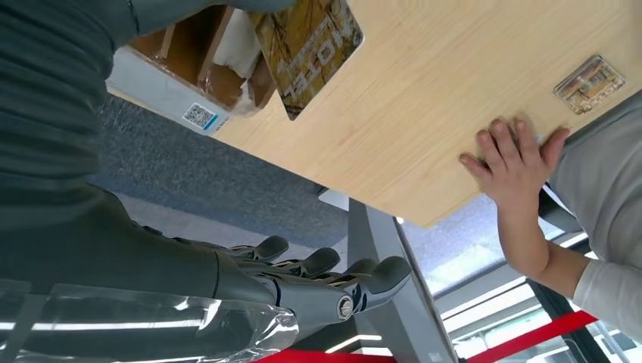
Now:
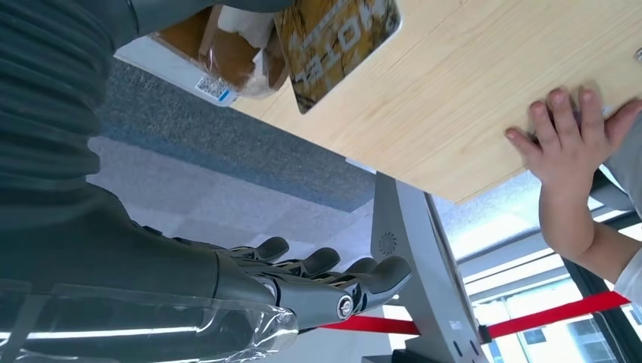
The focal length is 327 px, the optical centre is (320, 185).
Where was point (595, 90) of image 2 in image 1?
[526, 120]
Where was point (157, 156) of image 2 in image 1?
[127, 199]
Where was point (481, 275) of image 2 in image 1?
[457, 310]
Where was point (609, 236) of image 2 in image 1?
[561, 253]
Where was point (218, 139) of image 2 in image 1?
[191, 180]
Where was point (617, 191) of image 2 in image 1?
[565, 214]
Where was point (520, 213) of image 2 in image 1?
[487, 245]
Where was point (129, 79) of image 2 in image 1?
[103, 122]
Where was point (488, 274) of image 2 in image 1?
[463, 308]
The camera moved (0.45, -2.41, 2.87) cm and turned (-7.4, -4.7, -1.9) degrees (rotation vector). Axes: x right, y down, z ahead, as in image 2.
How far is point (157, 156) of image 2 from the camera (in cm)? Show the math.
Same point in image 1: (127, 199)
Lens distortion: small
With the camera's turn undone = (127, 199) rotated by (7.4, 4.7, 1.9) degrees = (161, 151)
Shift in y = 151 - 156 = -5 px, too small to triangulate
Estimated depth ≈ 145.4 cm
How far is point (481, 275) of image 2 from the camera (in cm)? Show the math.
Same point in image 1: (457, 310)
Lens distortion: small
With the camera's turn undone = (457, 310) rotated by (7.4, 4.7, 1.9) degrees = (480, 272)
Shift in y = 272 - 275 = -3 px, too small to triangulate
Estimated depth ≈ 334.0 cm
